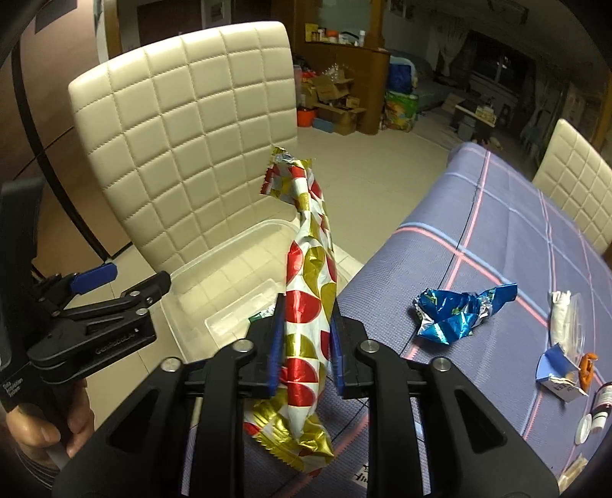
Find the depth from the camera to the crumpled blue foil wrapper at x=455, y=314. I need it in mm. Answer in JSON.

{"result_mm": 134}

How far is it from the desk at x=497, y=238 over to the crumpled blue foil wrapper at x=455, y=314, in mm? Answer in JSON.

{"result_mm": 168}

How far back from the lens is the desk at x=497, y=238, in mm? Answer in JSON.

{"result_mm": 219}

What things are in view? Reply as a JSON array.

["gripper", "red, gold and white wrapper", "blue foil wrapper", "plaid tablecloth", "cream chairs", "clear plastic container", "cardboard boxes", "hand"]

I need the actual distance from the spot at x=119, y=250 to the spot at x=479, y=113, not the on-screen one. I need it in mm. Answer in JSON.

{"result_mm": 3863}

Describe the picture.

A gripper holds up a shiny patterned wrapper beside a cloth-covered table, with a quilted cream chair holding a clear plastic container and a cluttered room behind.

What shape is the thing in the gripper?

Long and narrow, with crimped ends

